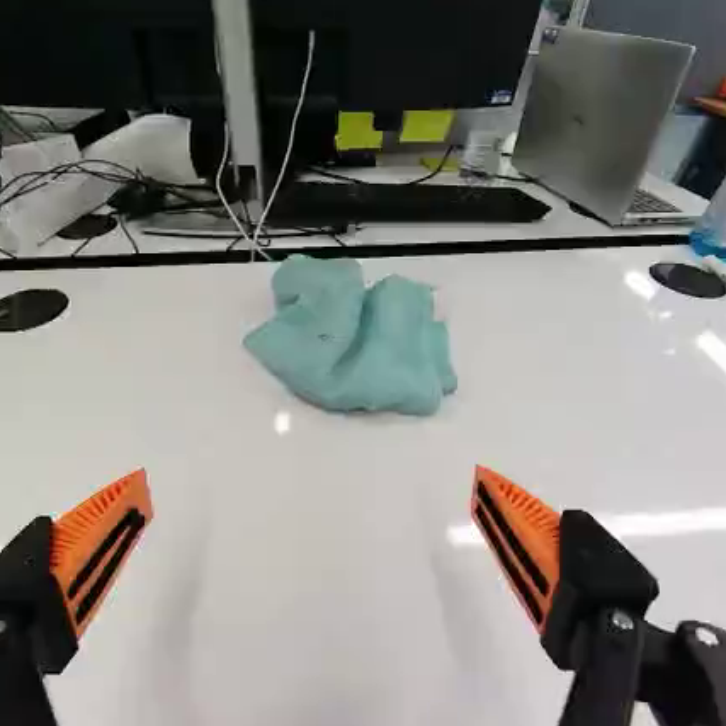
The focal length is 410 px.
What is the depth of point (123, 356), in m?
0.398
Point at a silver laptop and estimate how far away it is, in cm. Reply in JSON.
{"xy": [609, 111], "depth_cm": 58.5}
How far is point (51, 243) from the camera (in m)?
0.578
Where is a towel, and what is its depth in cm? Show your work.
Location: (361, 347)
Edge pixels: (273, 314), (454, 371)
Size in the image = sqrt((454 - 273)^2 + (371 - 314)^2) = 190 px
Physical size: about 18.7 cm
Depth = focal length * physical size / size in the image = 410 * 18.7 / 190 = 40.4 cm
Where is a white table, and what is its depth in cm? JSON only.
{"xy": [262, 640], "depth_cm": 22.3}
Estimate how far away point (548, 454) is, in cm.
32.0
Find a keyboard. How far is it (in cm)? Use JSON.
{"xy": [414, 203], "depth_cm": 63.4}
